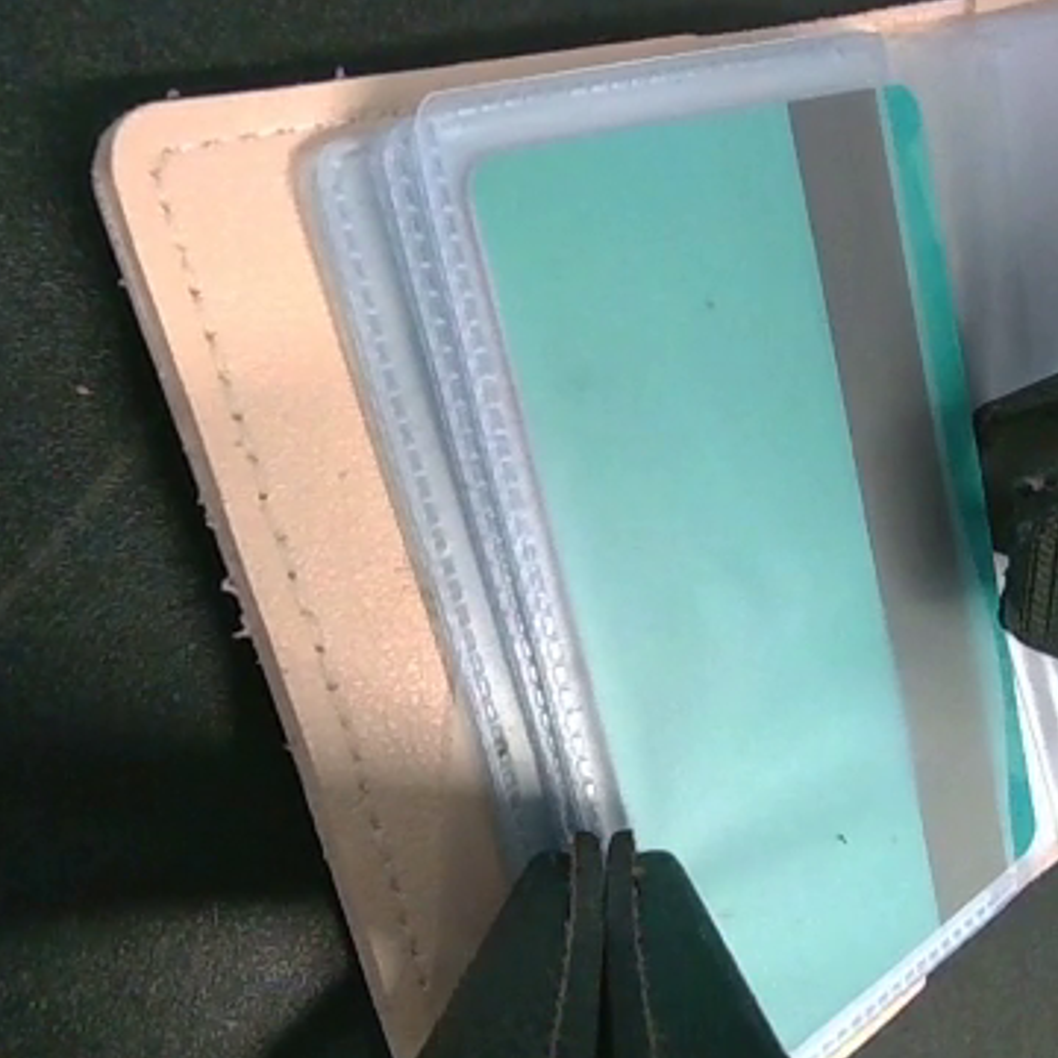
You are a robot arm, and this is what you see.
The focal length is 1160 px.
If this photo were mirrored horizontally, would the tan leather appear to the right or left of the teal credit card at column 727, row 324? right
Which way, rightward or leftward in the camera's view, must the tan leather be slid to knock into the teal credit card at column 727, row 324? rightward
